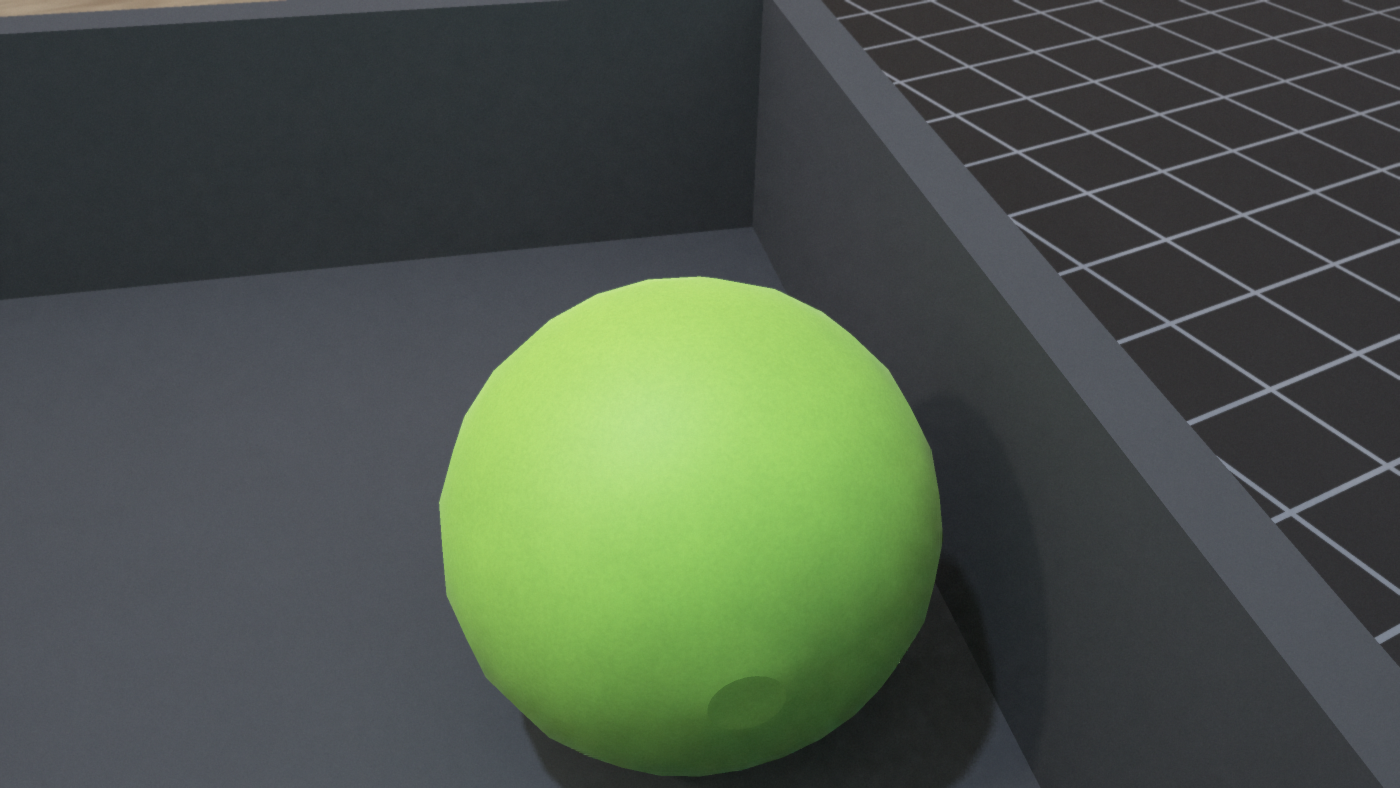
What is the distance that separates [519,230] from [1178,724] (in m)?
0.236

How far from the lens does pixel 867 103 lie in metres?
0.258

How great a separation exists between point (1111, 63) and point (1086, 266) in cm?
16.4

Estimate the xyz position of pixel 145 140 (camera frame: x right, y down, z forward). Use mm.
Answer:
(-142, -65, 305)

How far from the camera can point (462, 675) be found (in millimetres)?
223

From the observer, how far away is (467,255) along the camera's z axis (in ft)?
1.129

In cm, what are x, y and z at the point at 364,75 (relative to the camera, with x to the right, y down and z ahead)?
(-8.7, -8.2, 30.7)

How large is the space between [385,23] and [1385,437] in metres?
0.267

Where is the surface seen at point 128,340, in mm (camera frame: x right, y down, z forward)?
(-148, -14, 308)

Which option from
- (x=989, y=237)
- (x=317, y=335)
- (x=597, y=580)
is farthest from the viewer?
(x=317, y=335)

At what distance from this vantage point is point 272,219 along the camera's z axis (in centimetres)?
32.5

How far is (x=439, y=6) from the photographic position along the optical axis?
0.302 m

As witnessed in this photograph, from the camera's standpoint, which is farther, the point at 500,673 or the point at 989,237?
the point at 989,237

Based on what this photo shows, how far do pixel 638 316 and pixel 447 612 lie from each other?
91 mm

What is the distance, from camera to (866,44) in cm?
48.7

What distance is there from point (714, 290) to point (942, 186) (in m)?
0.068

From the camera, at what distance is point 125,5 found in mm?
650

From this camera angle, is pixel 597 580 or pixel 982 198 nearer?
pixel 597 580

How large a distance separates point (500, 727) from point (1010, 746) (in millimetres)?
91

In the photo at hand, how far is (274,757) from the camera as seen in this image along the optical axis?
20.8cm

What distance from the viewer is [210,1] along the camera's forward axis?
670mm

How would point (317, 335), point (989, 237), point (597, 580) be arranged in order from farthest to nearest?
point (317, 335), point (989, 237), point (597, 580)

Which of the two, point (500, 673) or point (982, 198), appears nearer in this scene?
point (500, 673)
